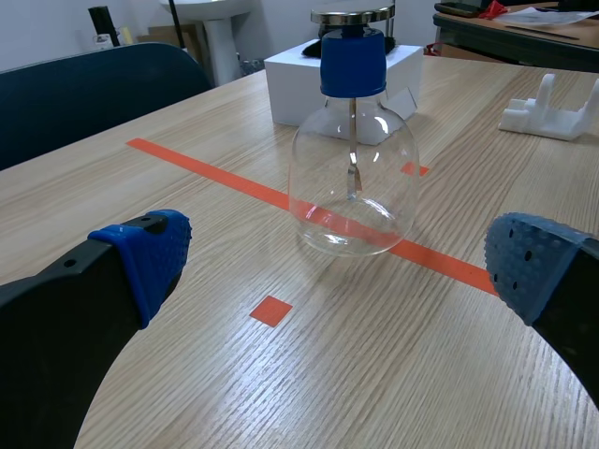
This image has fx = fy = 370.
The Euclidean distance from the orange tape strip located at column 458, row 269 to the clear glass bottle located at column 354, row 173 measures 4.1 in.
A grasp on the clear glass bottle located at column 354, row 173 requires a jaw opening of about 3.3 in.
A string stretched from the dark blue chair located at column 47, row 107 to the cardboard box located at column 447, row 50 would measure 35.8 in.
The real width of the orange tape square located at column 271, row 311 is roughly 0.7 in.
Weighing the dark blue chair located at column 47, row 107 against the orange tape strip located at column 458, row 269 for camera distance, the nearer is the orange tape strip.
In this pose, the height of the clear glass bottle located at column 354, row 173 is 4.1 in.
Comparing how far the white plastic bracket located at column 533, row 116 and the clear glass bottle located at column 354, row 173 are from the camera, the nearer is the clear glass bottle.
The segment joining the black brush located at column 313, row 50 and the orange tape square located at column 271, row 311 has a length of 12.7 in.
